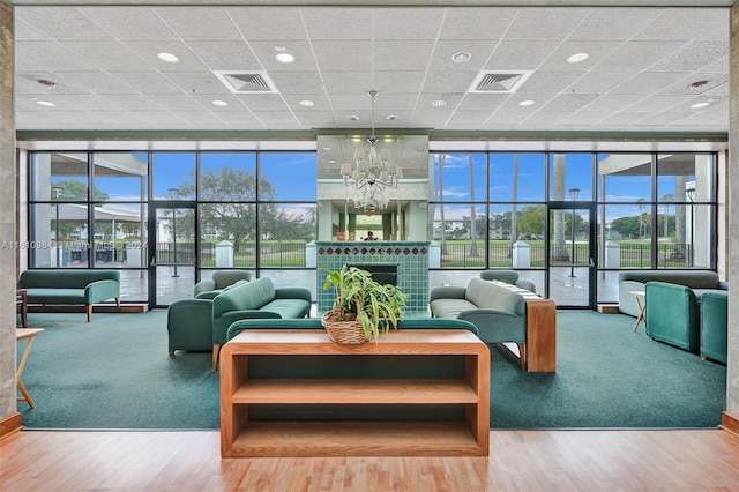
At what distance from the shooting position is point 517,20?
337cm

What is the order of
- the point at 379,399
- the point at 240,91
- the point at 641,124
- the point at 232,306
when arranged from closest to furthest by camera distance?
1. the point at 379,399
2. the point at 232,306
3. the point at 240,91
4. the point at 641,124

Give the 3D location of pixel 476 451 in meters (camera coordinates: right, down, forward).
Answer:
(0.66, 1.28, 2.34)

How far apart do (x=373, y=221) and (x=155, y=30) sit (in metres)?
4.16

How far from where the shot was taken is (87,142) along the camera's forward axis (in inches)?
270

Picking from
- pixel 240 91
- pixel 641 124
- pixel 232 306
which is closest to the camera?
pixel 232 306

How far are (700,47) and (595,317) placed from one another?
14.4 ft

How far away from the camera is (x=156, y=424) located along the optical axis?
9.34 ft

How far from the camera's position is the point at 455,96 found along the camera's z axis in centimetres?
512

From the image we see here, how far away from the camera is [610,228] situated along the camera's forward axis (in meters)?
7.49

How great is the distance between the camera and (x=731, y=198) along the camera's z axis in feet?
9.05

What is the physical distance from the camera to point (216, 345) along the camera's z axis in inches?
157

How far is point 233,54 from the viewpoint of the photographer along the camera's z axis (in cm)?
398

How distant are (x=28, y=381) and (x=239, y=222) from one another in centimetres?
429

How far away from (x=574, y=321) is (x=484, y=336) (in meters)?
3.26

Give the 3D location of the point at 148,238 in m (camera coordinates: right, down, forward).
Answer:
(-4.35, -0.15, 7.38)

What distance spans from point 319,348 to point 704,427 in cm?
290

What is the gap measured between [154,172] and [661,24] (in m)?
7.89

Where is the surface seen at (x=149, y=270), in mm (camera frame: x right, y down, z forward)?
(-4294, 485, 7324)

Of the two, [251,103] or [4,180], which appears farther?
[251,103]

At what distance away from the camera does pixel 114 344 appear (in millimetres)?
4969

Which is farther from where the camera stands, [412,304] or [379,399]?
[412,304]

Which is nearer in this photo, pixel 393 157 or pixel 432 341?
pixel 432 341
